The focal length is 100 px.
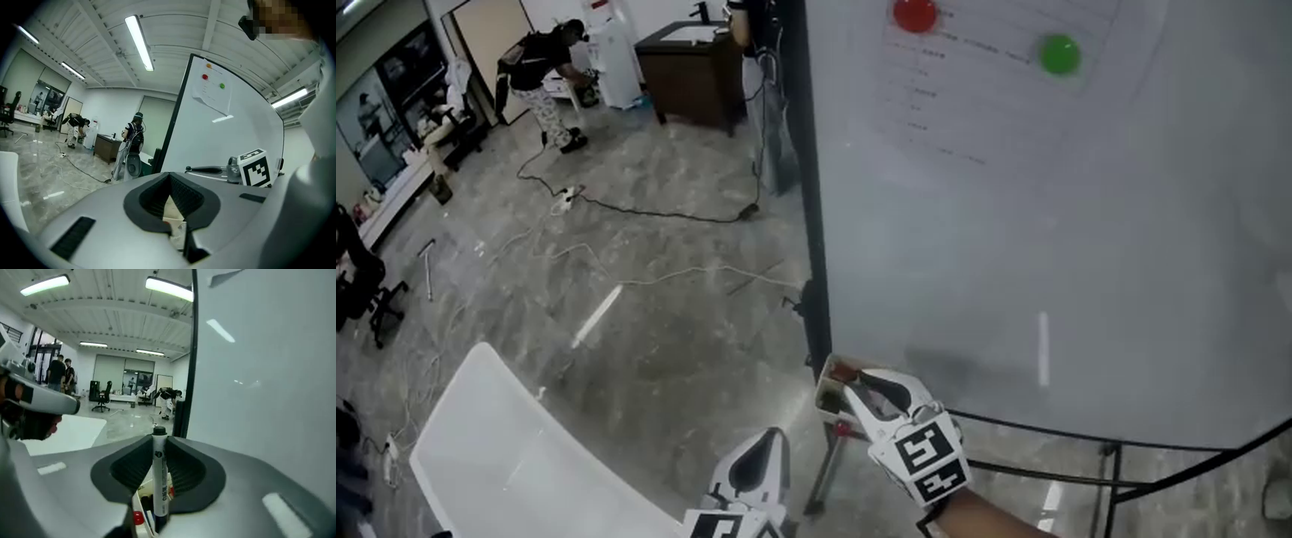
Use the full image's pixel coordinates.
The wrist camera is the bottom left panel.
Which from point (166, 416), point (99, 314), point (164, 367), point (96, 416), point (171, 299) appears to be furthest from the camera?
point (164, 367)

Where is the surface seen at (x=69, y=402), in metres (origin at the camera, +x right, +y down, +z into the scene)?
(-0.128, 0.003, 0.099)

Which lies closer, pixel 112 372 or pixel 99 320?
pixel 99 320

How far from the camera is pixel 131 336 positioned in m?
3.063

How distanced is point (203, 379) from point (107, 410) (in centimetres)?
416.1

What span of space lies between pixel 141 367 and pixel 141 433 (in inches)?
120.66

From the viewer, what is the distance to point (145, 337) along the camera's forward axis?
10.210ft

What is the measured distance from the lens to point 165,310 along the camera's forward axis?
1.649 m

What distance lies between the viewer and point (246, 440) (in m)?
0.106

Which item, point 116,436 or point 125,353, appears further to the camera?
point 125,353

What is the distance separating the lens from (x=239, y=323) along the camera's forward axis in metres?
0.098

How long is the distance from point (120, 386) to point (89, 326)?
111.35 inches

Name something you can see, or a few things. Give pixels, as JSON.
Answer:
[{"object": "marker", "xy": [159, 473]}]

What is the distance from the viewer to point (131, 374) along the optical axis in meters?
4.253

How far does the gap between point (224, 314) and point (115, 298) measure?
8.305 feet

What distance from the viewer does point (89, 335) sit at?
2.644 meters

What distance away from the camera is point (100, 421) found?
1.389m

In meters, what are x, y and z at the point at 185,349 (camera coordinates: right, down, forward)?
(0.777, -2.275, 3.860)
